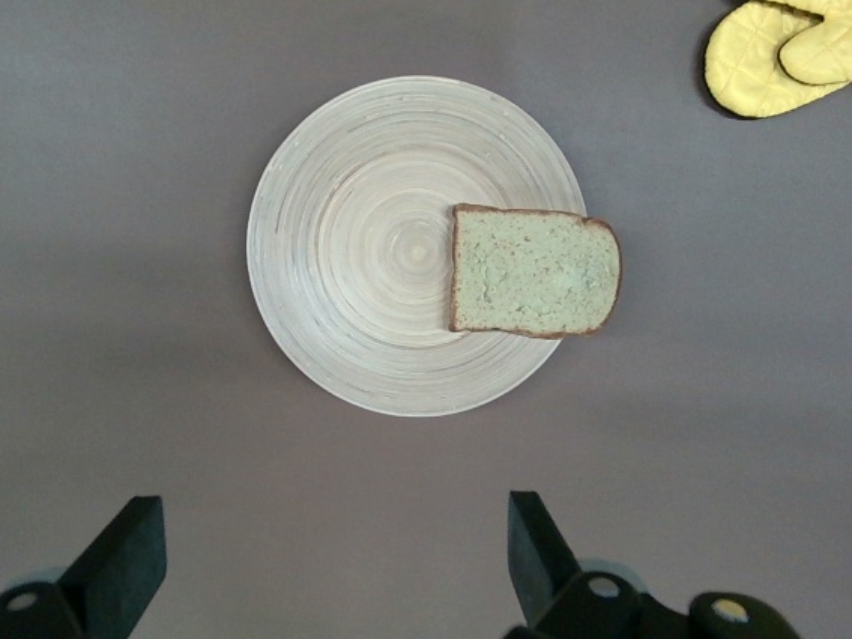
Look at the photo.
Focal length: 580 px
### to point at the bread near (x=537, y=274) how must the gripper move in left right and up down
14.8 cm right; 4.1 cm up.

### What is the remaining forward travel for the fingers to reach the bread near (x=537, y=274)?
Approximately 34.0 cm.

### how far ahead along the gripper direction is the plate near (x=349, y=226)
Approximately 38.0 cm.

